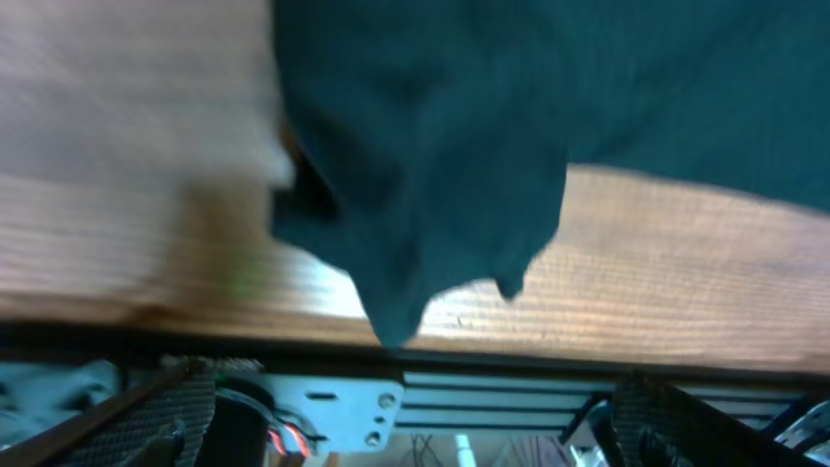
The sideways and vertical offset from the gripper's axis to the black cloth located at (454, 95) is 1.6 centimetres to the right and 4.8 centimetres up.
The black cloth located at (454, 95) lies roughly 11.6 centimetres from the fingertips.
